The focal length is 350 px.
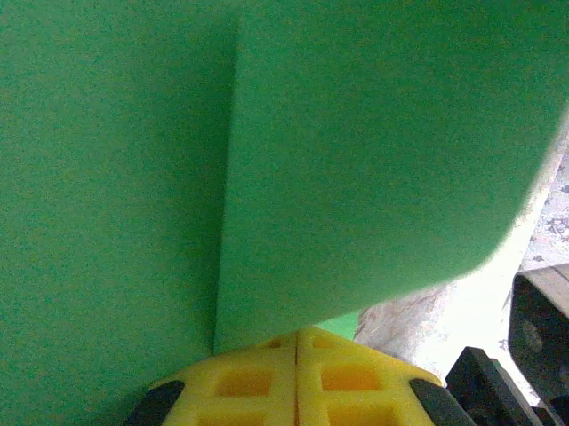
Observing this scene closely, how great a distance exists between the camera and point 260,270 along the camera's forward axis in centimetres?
6.6

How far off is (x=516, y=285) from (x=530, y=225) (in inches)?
14.88

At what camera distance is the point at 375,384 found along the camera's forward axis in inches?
2.58

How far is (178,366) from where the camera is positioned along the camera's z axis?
0.067 meters

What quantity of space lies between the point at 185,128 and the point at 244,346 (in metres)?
0.049

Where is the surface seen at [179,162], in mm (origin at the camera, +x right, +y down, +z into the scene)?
(-16, -7, 51)

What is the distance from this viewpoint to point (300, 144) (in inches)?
2.23

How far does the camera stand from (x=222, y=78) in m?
0.051

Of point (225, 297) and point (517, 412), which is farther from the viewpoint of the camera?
point (517, 412)

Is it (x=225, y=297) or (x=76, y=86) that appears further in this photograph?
(x=225, y=297)

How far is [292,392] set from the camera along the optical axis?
0.197 ft

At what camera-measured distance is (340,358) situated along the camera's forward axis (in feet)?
0.231

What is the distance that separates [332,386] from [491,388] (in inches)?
4.26

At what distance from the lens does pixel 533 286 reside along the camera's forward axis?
0.351ft

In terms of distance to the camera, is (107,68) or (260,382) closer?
(107,68)

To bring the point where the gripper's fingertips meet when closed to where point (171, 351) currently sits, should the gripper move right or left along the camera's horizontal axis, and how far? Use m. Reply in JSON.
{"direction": "left", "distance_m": 0.023}

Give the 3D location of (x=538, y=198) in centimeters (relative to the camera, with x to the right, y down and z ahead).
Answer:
(28.1, -1.7, 38.9)

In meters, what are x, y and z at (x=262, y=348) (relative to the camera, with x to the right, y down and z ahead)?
(-0.006, 0.030, 0.077)

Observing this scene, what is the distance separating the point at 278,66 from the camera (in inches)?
2.02

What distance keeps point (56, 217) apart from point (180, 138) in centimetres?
1.9

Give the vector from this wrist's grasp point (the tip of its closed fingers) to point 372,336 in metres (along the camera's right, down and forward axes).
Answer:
(0.033, 0.016, 0.050)

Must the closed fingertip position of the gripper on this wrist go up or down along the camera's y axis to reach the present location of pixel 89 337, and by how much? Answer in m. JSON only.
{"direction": "up", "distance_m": 0.016}

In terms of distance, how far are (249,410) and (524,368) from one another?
114 millimetres

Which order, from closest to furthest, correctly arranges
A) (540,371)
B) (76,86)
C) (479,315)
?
(76,86) < (540,371) < (479,315)

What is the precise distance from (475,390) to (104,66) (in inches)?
6.84

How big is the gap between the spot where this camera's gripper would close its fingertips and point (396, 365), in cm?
3.3

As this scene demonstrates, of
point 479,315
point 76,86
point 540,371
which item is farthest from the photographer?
point 479,315
